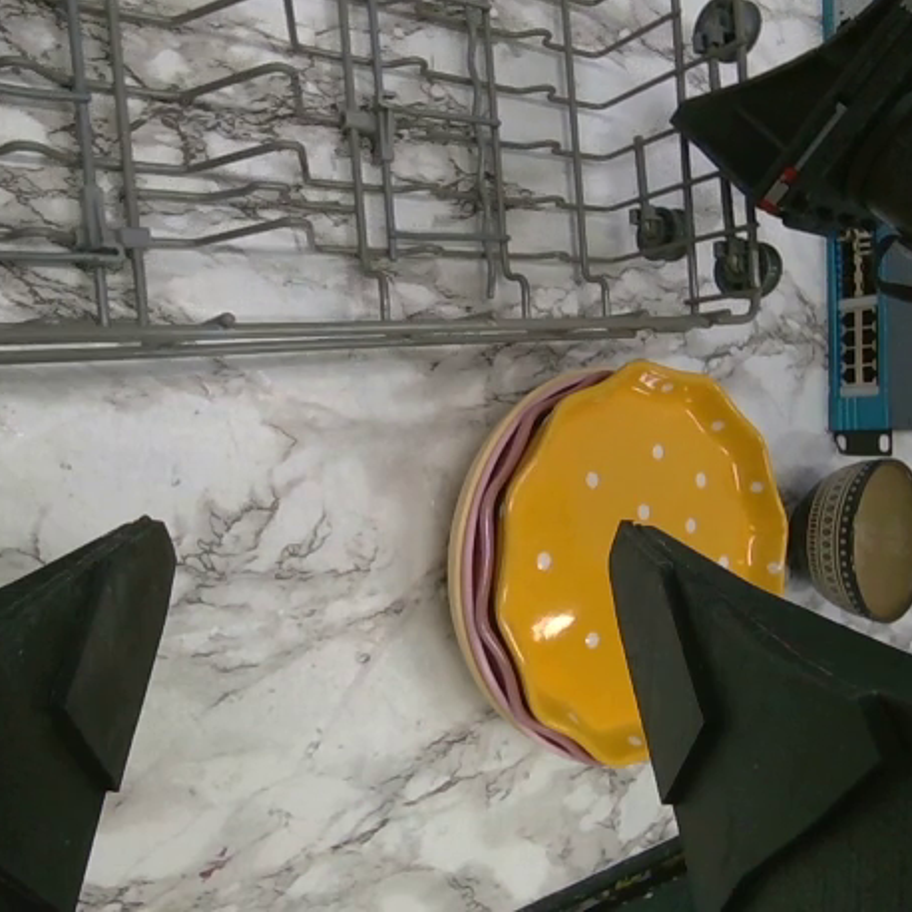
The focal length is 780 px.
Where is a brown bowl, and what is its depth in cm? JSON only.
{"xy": [859, 532], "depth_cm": 50.5}
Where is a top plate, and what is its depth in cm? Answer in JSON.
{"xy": [650, 445], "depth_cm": 39.8}
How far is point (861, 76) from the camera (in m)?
0.301
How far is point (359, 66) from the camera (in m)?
0.358
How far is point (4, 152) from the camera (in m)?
0.274
